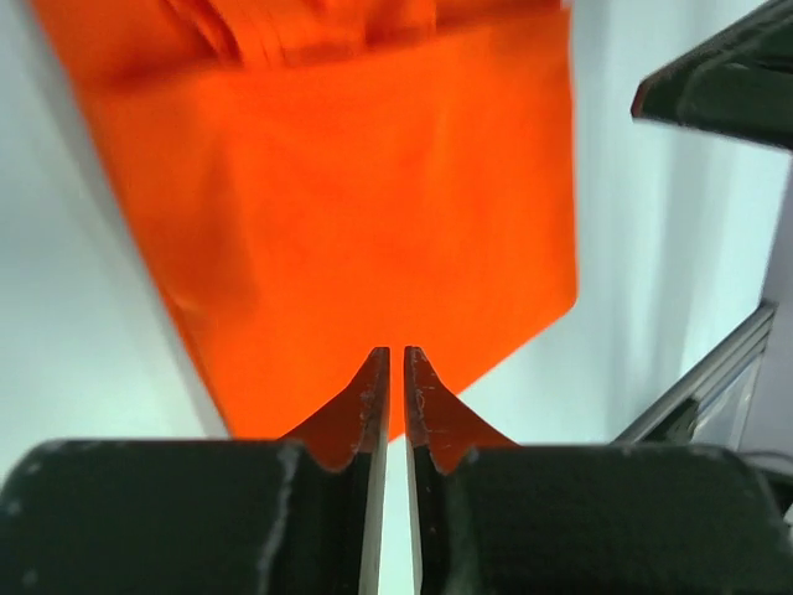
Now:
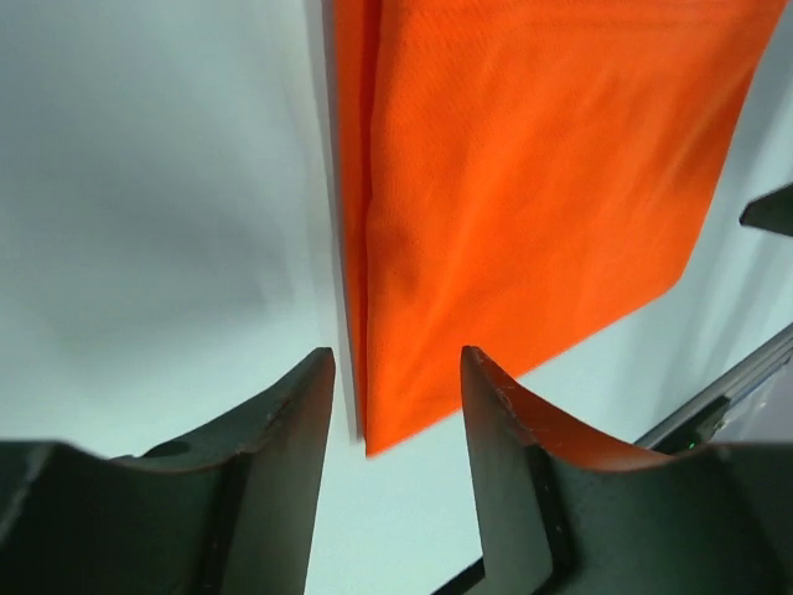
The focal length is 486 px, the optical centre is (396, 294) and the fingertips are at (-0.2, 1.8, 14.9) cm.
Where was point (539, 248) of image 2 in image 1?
[383, 300]
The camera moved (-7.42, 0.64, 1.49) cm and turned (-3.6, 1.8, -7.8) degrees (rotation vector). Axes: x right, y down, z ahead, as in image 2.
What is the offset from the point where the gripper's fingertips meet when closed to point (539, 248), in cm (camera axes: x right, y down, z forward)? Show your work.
Match in image 1: (383, 300)
Lens distortion: small
Corrected for the turn = (383, 300) rotated by (3.6, -1.8, 7.8) degrees = (369, 267)
Shift in x = 369 - 539 = -170 px
Pixels from centre = 369 - 396 = -27 px
Depth = (focal length · move right - pixels from centre · move ahead) / shift = (486 · (-7.42) - (-27) · 1.49) / (-170) = (-3606.12 - (-40.23)) / (-170) = -3565.89 / (-170) = 21.0 cm
Right of the camera = (x - centre x) · depth / focal length = (539 - 396) · 21.0 / 486 = 6.2 cm
Down from the camera = (y - centre y) · depth / focal length = (248 - 294) · 21.0 / 486 = -2.0 cm
From the fingertips = (right, down, depth) - fingertips = (6.2, -2.0, 21.0) - (-0.2, 1.8, 14.9) = (6.4, -3.8, 6.1) cm
If I closed now, would that point be between the fingertips? no
